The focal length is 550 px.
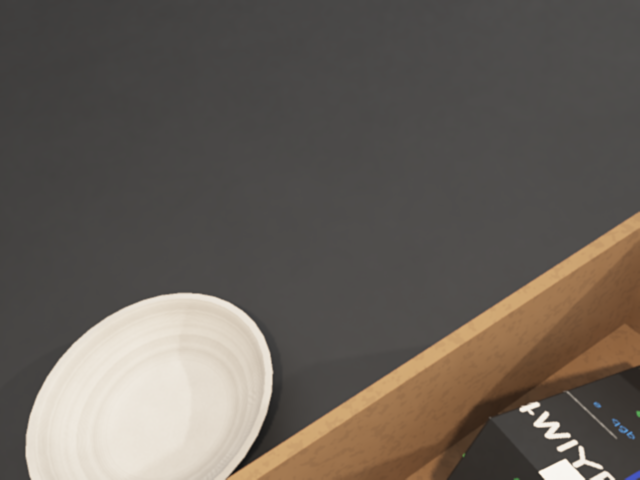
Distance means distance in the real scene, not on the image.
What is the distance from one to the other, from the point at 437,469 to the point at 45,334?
0.22 metres

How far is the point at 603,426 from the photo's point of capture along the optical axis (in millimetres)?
157

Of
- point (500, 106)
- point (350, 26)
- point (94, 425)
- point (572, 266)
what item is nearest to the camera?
point (572, 266)

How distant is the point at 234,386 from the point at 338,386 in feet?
0.16

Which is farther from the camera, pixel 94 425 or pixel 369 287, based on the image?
pixel 369 287

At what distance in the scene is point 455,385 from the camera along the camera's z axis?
187 millimetres

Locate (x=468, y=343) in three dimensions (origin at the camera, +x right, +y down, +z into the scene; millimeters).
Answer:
(46, 32, 172)

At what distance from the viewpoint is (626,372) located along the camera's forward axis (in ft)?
0.61

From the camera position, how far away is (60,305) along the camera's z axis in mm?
315

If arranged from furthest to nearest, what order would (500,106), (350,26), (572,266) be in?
(350,26) > (500,106) > (572,266)

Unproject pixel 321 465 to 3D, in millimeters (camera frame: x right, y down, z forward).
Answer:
(0, 69, 169)

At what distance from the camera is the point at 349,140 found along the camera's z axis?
373 mm

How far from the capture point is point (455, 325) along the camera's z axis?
26.2cm

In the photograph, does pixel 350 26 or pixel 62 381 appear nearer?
pixel 62 381

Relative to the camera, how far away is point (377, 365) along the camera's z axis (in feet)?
0.84

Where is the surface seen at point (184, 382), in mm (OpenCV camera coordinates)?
(-64, 67, 261)

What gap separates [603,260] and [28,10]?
27.11 inches

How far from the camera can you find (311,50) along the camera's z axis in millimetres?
466

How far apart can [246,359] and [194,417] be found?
0.111ft

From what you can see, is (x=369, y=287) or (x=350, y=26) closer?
(x=369, y=287)

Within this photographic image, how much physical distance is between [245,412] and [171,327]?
0.205 ft

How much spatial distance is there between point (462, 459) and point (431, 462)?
0.237 ft

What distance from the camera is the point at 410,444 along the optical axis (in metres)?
0.20
